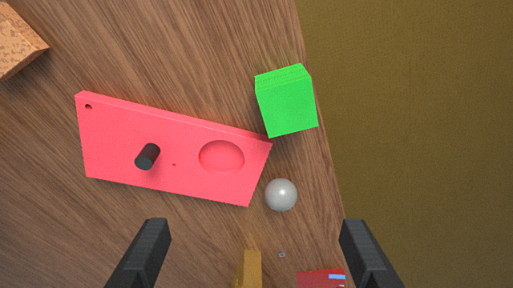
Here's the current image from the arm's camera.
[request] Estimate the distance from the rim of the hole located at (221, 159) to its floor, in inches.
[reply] approx. 0.4 inches
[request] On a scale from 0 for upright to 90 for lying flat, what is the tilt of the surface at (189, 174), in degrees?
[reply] approx. 90 deg
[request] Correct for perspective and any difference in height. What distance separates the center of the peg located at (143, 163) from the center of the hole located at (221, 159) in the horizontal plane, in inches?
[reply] approx. 2.9 inches
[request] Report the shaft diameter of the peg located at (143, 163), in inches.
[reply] approx. 0.7 inches
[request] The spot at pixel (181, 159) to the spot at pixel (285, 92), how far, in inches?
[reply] approx. 5.6 inches
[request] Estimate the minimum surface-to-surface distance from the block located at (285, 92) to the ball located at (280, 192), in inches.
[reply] approx. 3.1 inches
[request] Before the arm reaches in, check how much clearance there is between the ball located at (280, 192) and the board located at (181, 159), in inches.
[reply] approx. 0.5 inches
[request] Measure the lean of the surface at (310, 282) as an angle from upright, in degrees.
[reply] approx. 81 deg
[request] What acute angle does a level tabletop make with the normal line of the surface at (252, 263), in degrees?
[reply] approx. 0 deg
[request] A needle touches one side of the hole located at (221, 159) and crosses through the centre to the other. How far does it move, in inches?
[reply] approx. 2.0 inches
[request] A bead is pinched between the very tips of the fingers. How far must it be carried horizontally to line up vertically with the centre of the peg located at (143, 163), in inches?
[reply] approx. 4.4 inches
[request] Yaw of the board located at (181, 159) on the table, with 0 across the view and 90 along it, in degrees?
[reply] approx. 16 deg
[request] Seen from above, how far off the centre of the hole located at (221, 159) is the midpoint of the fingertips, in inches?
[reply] approx. 2.1 inches
